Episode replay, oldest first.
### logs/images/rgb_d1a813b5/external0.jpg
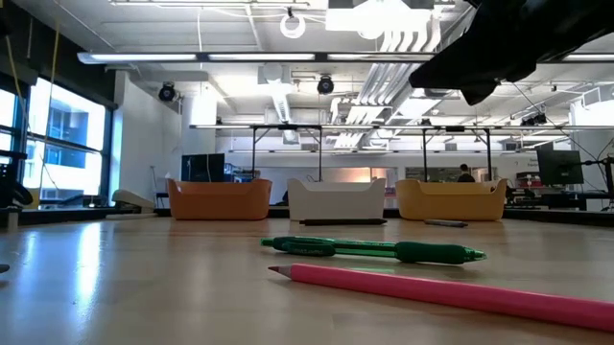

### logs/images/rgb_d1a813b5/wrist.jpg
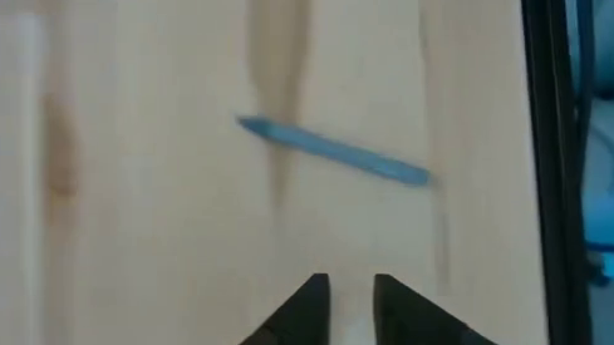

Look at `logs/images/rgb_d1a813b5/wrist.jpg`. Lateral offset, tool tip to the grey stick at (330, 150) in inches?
Left: 0.2 inches
